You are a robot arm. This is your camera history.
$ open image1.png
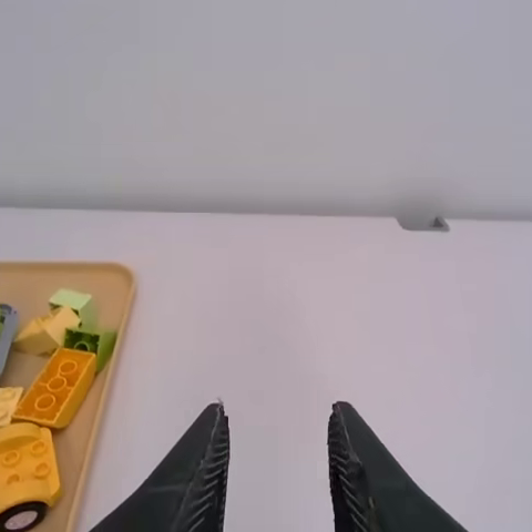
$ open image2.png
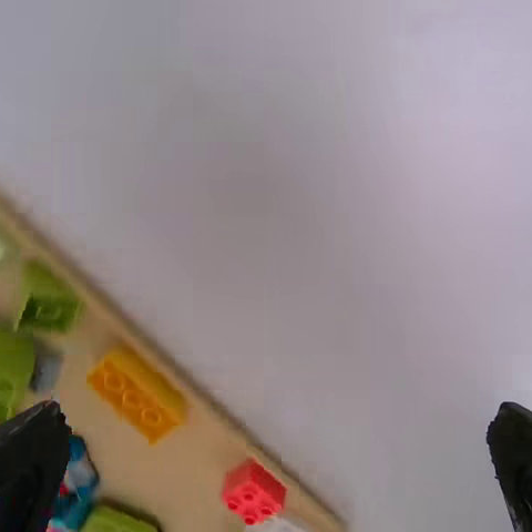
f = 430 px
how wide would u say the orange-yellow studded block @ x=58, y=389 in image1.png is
approximately 39mm
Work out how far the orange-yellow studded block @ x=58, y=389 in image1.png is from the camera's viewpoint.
approximately 327mm
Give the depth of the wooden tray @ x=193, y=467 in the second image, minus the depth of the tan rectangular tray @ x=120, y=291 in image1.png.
-122mm
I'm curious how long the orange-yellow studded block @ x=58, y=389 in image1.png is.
approximately 62mm
